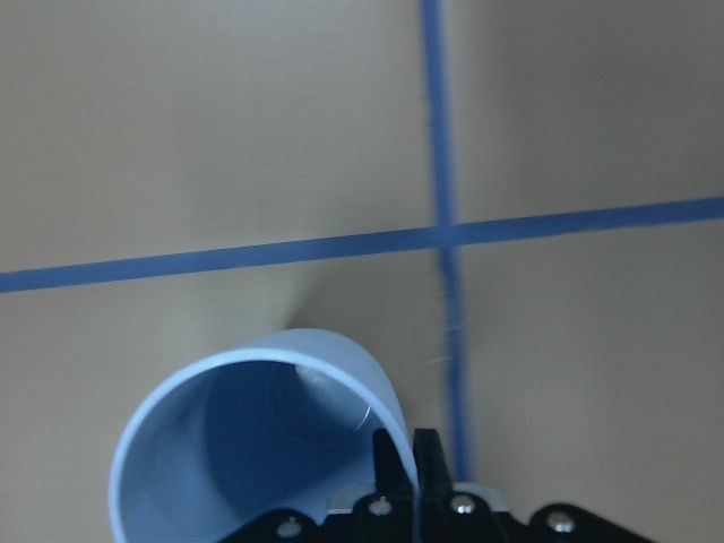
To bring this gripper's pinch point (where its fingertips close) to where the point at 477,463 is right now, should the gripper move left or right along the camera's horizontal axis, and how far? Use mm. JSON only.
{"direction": "right", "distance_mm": 43}

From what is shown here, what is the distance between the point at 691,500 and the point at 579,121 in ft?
0.62

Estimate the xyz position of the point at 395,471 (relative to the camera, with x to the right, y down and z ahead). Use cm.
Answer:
(0.8, 4.9, 13.1)

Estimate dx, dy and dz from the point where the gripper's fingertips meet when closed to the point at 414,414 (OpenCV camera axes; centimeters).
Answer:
(1.2, 1.2, 9.7)

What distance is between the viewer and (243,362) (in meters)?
0.22

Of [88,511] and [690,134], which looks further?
[88,511]

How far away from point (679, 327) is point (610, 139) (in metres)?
0.10

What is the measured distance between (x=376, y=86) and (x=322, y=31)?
0.04m

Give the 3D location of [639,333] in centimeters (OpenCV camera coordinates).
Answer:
(13.1, 2.8, 25.0)

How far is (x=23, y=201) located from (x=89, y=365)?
90mm

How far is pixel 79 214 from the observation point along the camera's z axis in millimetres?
265

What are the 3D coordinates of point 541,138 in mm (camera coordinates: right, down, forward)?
(84, -65, 251)

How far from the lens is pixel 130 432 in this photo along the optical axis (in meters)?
0.14

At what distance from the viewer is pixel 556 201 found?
251mm

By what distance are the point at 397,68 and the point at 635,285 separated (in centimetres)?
15.4

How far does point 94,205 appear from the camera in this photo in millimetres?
264

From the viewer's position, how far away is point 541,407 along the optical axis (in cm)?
25.3

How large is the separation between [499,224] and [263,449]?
0.491 ft

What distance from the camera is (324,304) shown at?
25.9cm

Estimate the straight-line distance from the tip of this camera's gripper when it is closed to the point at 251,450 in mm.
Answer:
85

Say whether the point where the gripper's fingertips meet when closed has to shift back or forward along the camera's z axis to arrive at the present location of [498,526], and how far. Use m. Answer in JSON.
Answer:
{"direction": "back", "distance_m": 0.053}

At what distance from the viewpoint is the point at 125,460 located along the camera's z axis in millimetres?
146

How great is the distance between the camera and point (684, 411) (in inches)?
9.81
